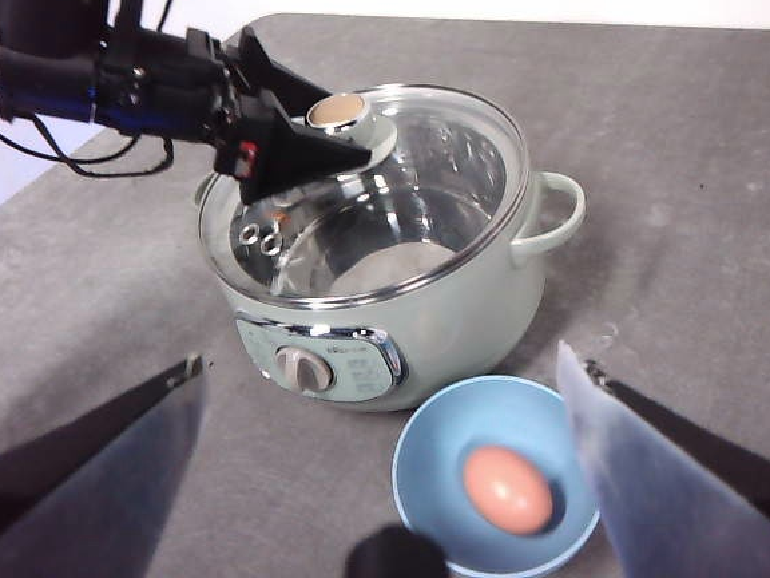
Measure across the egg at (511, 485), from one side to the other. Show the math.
True size ≈ 4.3 cm
Edges: (480, 513), (534, 466)
Apparent size = √((534 - 480)² + (513 - 466)²) = 72 px
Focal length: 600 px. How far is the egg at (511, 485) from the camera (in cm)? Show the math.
Depth = focal length · true size / apparent size = 600 · 4.3 / 72 = 35.8 cm
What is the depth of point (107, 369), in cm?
54.4
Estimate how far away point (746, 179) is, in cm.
53.1
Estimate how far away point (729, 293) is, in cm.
45.4
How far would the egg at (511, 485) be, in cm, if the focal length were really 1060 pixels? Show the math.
Depth = focal length · true size / apparent size = 1060 · 4.3 / 72 = 63.3 cm
